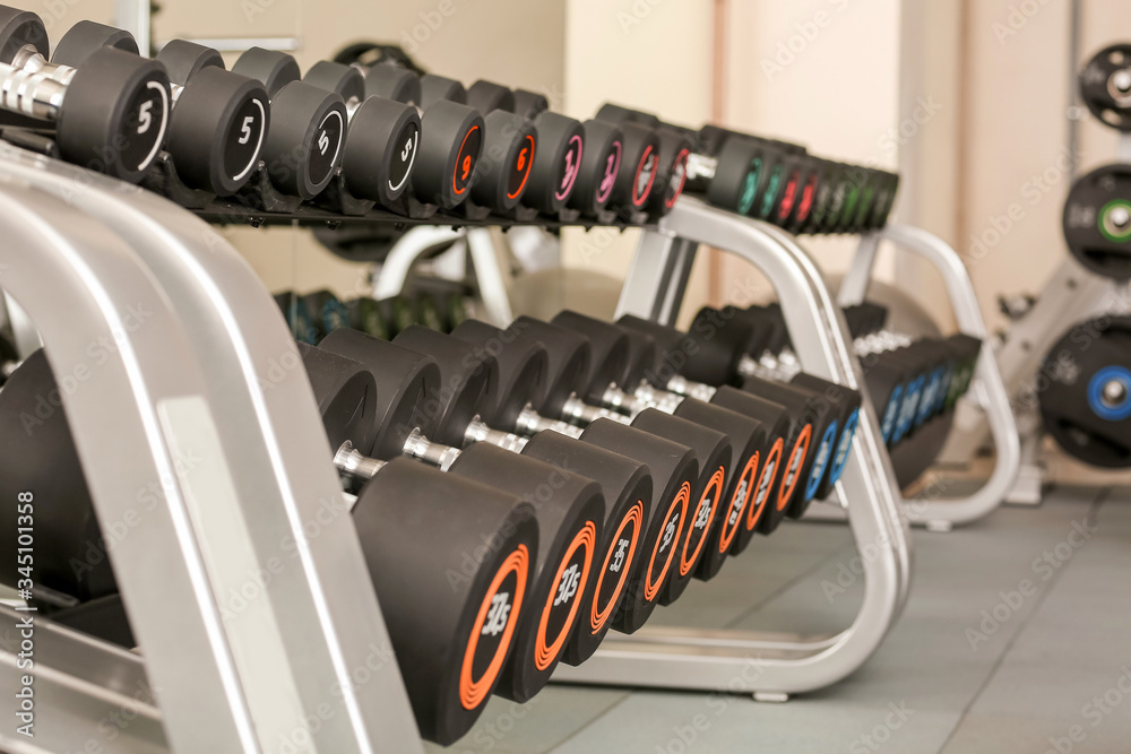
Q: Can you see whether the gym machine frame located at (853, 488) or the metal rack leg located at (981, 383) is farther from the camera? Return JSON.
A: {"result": "metal rack leg"}
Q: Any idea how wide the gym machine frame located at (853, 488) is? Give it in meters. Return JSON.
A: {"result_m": 0.57}
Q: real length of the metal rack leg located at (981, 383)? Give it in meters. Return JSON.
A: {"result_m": 0.62}
